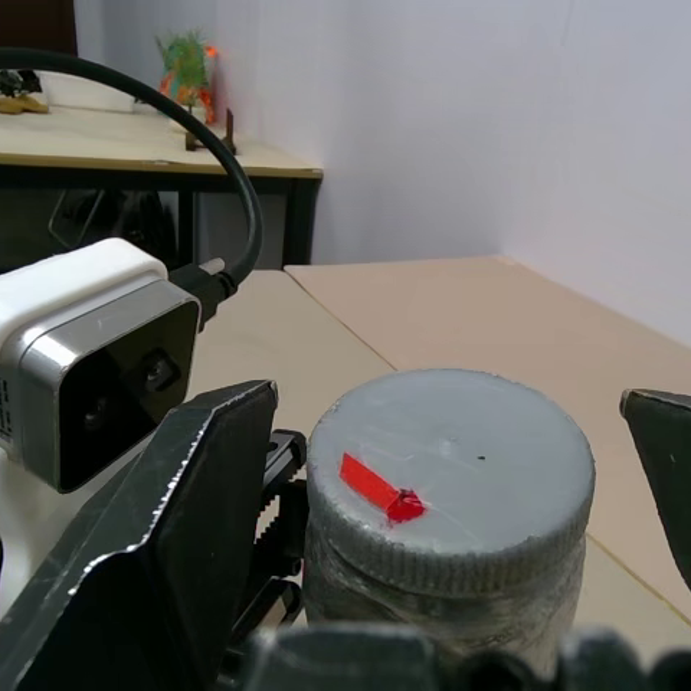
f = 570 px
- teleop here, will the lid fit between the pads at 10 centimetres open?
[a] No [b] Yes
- b
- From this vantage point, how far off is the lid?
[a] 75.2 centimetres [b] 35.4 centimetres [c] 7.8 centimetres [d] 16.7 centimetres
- c
